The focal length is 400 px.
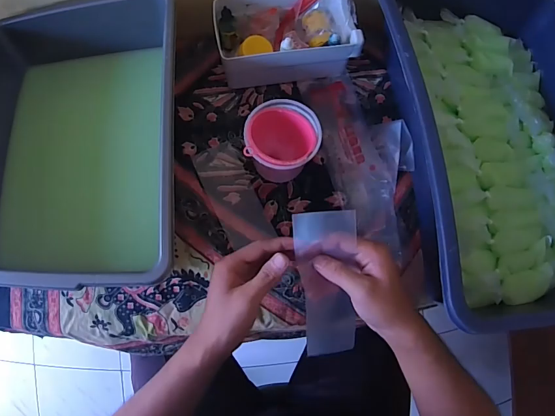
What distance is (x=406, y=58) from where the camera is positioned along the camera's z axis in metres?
0.42

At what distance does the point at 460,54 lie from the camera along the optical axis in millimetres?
531

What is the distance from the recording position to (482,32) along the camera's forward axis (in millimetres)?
541

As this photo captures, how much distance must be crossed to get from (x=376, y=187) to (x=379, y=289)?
0.19 m

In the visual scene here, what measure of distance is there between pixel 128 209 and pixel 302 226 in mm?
237

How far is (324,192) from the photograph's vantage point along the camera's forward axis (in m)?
0.53

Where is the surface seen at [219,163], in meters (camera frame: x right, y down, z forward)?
(-0.077, -0.059, 0.528)

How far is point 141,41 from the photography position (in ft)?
1.74

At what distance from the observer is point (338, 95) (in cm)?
56.4

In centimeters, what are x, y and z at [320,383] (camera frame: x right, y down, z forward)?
(7.2, 28.1, 59.3)

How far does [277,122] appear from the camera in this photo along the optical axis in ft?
1.55

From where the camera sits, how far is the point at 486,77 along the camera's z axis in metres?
0.52

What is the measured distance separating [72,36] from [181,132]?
0.23 meters

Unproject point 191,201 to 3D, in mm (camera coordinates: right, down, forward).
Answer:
(-109, -7, 502)

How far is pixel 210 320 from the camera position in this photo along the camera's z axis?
36.8 centimetres

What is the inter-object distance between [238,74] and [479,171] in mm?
346
